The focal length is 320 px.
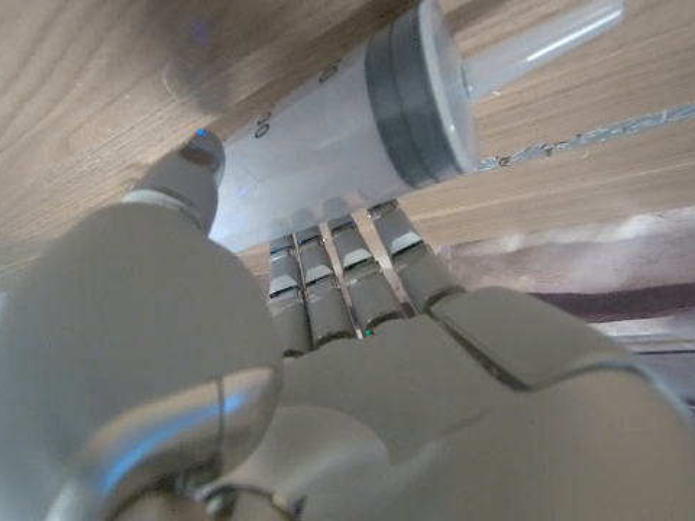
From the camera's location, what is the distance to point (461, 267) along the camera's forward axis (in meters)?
0.486

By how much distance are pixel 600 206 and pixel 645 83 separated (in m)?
0.228

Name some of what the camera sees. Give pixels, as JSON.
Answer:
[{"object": "syringe barrel", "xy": [332, 130]}]

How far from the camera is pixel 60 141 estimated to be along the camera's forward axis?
0.475ft

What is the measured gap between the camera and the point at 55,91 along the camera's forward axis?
0.379 ft

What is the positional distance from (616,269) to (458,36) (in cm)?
41.9

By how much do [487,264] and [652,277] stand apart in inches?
6.59

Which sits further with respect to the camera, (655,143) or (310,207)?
(655,143)

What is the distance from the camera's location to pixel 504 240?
1.533 feet

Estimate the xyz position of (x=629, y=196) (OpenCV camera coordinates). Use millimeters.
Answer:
(257, -54, 336)

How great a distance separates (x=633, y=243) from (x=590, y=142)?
0.934 feet

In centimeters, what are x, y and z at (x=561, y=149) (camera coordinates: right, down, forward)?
(13.0, -6.3, 22.0)

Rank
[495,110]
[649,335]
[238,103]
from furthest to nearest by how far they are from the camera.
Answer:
[649,335] > [495,110] > [238,103]

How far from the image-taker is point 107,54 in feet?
0.340

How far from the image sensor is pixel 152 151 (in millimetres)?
164

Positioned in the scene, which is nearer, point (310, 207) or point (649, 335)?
point (310, 207)

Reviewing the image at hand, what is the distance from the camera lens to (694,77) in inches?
6.43

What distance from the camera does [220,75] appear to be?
12.1 cm
